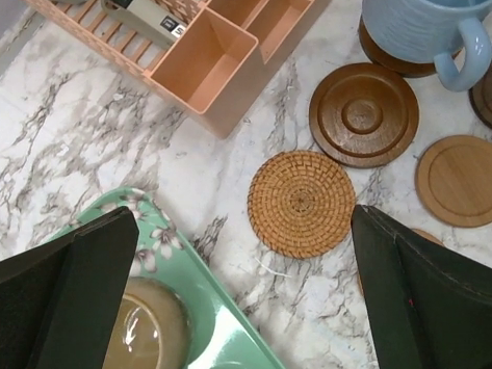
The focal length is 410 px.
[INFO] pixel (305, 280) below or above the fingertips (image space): below
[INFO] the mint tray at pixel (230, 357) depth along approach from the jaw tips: 0.025 m
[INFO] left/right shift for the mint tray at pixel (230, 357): left: 0.023 m
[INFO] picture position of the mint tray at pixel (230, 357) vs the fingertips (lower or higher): lower
